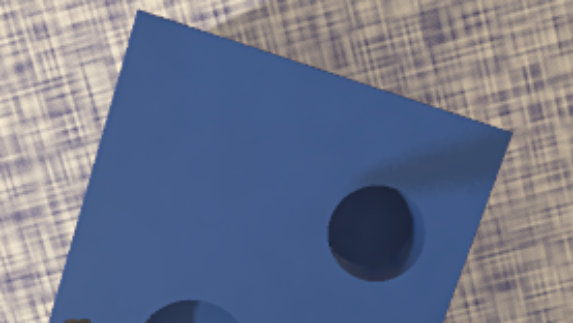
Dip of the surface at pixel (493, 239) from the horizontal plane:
0 deg
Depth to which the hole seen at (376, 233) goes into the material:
0.022 m
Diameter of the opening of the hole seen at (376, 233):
0.029 m
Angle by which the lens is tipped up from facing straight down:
3 deg
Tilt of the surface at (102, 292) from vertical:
90 deg
